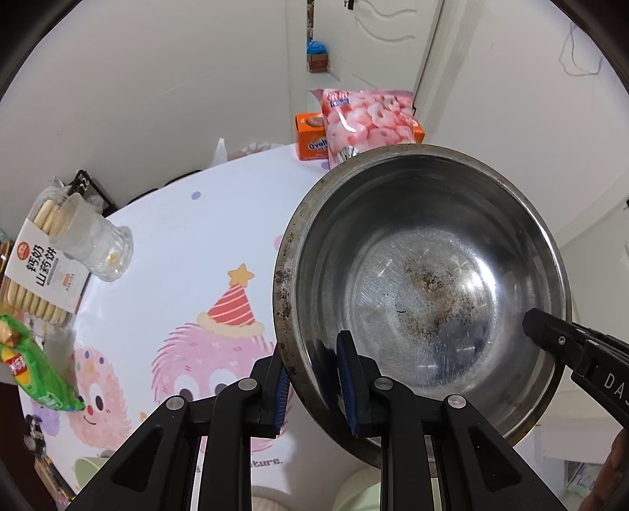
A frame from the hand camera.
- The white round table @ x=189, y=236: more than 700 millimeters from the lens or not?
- nope
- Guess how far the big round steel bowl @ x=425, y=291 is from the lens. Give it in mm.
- about 149 millimeters
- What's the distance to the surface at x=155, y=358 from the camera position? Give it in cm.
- about 22 centimeters
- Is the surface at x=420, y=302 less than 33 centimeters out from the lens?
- yep
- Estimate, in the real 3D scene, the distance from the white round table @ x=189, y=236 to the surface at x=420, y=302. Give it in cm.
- about 27 centimeters
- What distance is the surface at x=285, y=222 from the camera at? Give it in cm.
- about 29 centimeters
